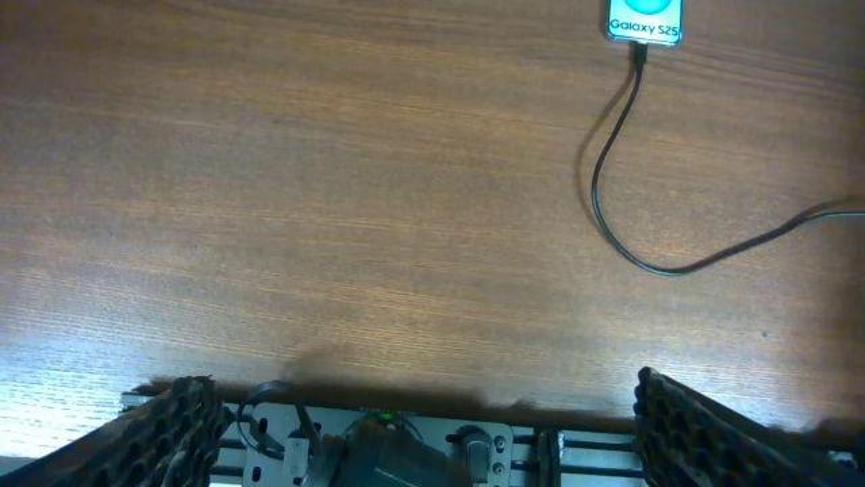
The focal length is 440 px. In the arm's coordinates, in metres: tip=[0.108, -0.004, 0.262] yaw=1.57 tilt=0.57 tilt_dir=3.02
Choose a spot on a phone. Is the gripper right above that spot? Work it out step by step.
Phone: pixel (644, 20)
Spot straight below the gripper: (406, 320)
Gap right in the picture ≈ 0.214 m
Gap up in the picture ≈ 0.274 m
Picture right, in the arm's axes = (cos(yaw), sin(yaw)) = (cos(1.57), sin(1.57)) = (0.001, 1.000)
Picture up, in the arm's axes = (-sin(yaw), cos(yaw)) = (-1.000, 0.001)
Move = gap right · picture right + gap up · picture up = 0.214 · (0.001, 1.000) + 0.274 · (-1.000, 0.001) = (-0.274, 0.214) m
New position = tip + move = (0.108, -0.004) + (-0.274, 0.214) = (-0.166, 0.210) m
Length of the move = √((-0.274)² + 0.214²) = 0.348 m
Lined up (within 0.02 m)? 0.348 ≥ 0.02, so no
